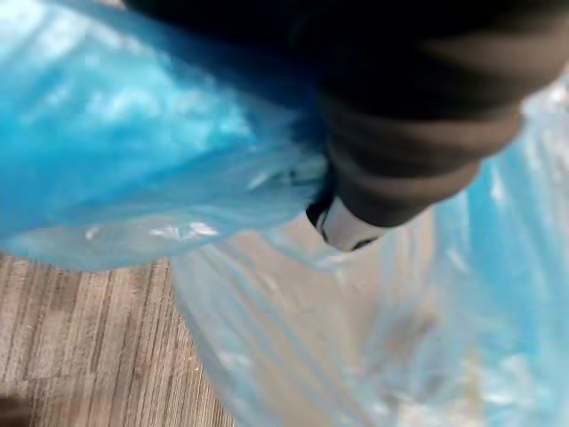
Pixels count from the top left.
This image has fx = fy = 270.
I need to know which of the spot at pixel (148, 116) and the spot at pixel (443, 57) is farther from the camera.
the spot at pixel (148, 116)
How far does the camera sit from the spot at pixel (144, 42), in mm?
Its depth is about 62mm.
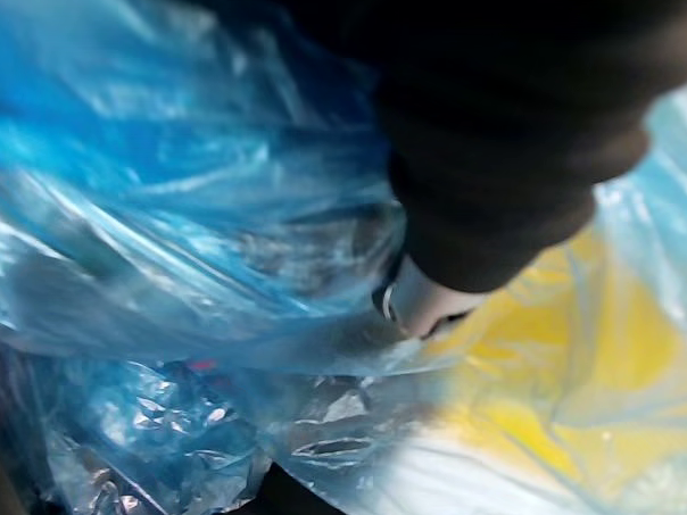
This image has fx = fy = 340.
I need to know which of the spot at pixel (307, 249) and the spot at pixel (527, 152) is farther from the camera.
the spot at pixel (307, 249)
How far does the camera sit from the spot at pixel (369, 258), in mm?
Its depth is about 115mm.
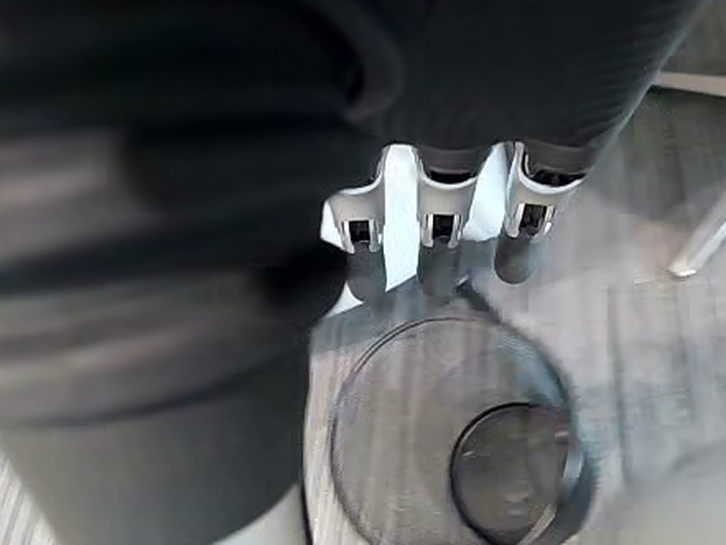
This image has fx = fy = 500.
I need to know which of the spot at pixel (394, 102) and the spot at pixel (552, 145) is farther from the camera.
the spot at pixel (552, 145)
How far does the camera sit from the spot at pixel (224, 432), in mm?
Its depth is about 59mm.
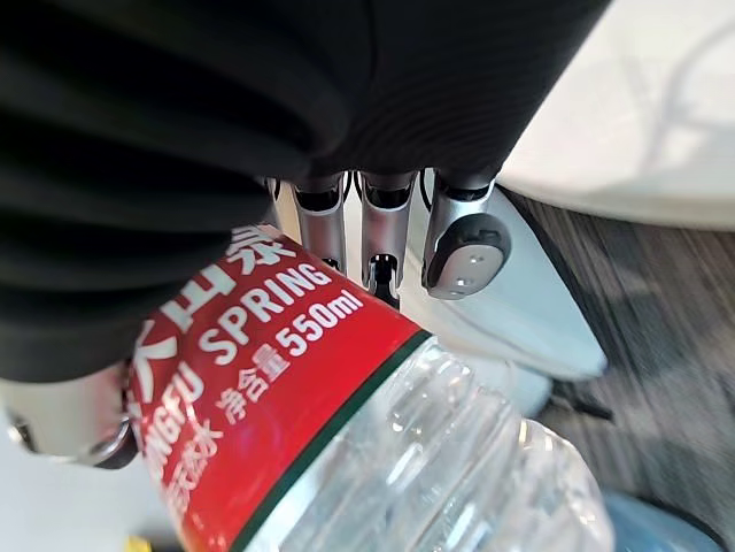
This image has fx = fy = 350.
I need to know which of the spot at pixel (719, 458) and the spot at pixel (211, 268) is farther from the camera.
the spot at pixel (719, 458)
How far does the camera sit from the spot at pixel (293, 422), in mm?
Its depth is about 64mm.
